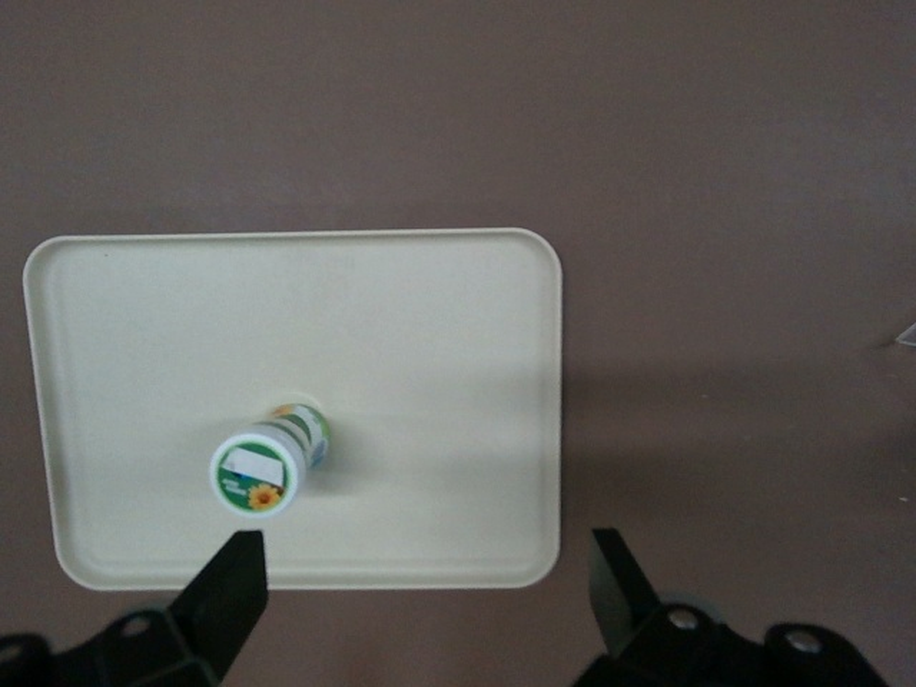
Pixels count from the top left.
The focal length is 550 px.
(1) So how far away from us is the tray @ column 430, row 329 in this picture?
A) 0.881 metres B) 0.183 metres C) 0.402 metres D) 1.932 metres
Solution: C
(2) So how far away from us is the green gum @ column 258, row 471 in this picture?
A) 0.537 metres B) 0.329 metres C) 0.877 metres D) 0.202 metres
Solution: B
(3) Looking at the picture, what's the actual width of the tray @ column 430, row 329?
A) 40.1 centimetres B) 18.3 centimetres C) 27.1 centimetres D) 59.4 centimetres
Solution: C
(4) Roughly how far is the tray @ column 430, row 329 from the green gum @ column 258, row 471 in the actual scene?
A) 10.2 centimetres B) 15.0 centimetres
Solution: B
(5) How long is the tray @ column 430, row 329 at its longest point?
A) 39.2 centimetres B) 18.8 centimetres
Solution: A
